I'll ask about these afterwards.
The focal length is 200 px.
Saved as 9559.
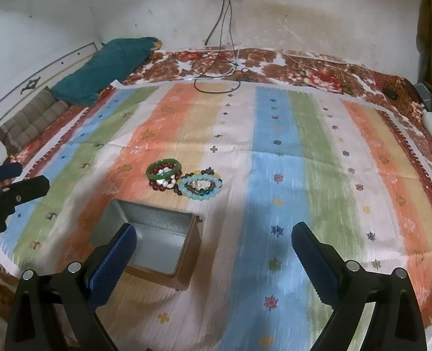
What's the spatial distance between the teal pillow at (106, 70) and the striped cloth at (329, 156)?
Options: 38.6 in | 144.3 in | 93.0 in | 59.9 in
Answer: 38.6 in
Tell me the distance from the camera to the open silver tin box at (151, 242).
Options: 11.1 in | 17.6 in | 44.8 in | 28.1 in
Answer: 11.1 in
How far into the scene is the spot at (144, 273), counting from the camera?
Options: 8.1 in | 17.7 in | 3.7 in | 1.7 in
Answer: 8.1 in
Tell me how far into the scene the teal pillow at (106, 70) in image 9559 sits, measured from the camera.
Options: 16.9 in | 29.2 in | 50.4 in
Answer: 29.2 in
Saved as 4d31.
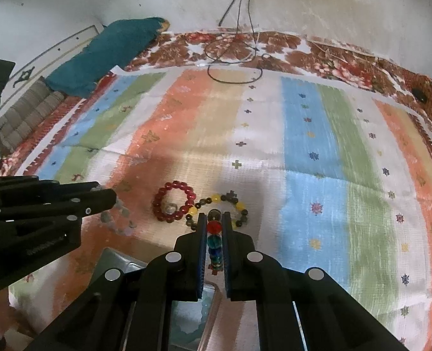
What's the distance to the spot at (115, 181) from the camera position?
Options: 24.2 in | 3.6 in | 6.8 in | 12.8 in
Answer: 12.8 in
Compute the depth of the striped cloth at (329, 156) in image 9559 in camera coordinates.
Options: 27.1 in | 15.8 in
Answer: 15.8 in
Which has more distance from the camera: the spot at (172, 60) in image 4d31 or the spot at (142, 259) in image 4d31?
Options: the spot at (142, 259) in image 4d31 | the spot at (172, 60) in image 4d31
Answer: the spot at (172, 60) in image 4d31
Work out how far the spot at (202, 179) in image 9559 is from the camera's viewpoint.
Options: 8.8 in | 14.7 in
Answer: 14.7 in
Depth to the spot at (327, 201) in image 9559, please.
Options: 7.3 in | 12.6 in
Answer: 12.6 in
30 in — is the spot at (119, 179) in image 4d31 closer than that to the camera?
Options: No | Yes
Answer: Yes
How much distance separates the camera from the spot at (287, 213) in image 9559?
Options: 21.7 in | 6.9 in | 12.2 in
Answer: 12.2 in
